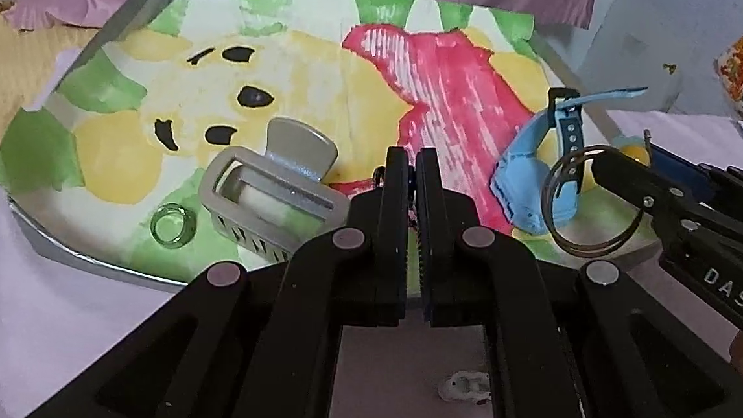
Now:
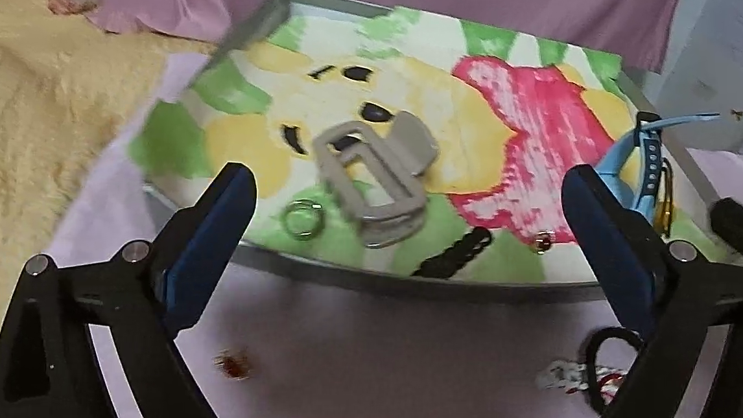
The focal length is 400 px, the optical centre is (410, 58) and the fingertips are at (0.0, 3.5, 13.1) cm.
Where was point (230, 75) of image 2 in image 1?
[103, 70]
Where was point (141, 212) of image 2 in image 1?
[19, 231]
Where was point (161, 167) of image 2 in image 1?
[29, 181]
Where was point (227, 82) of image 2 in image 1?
[100, 79]
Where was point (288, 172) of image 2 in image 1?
[159, 172]
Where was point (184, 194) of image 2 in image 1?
[54, 207]
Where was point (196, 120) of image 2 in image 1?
[64, 125]
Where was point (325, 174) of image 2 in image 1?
[196, 173]
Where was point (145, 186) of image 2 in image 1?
[11, 206]
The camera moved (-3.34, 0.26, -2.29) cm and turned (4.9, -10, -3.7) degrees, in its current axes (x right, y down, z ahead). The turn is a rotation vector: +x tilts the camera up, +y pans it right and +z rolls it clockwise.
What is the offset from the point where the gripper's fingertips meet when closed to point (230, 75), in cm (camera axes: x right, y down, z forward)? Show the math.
Same point in image 1: (103, 70)
Lens distortion: too large to triangulate
Depth by eye ≈ 23.6 cm
Right of the camera ≈ -11.4 cm
Down from the camera ≈ 1.1 cm
From the fingertips = (right, down, depth) - fingertips = (-11.4, 1.1, 23.6) - (0.0, 3.5, 13.1) = (-11.4, -2.4, 10.5) cm
Would the fingertips close on that exact spot? no
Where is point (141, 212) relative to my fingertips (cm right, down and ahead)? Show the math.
Same point in image 1: (19, 231)
Lens distortion: too large to triangulate
Depth by eye ≈ 15.0 cm
Right of the camera ≈ -13.0 cm
Down from the camera ≈ 7.4 cm
From the fingertips = (right, down, depth) - fingertips = (-13.0, 7.4, 15.0) - (0.0, 3.5, 13.1) = (-13.0, 3.9, 1.9) cm
Would the fingertips close on that exact spot? no
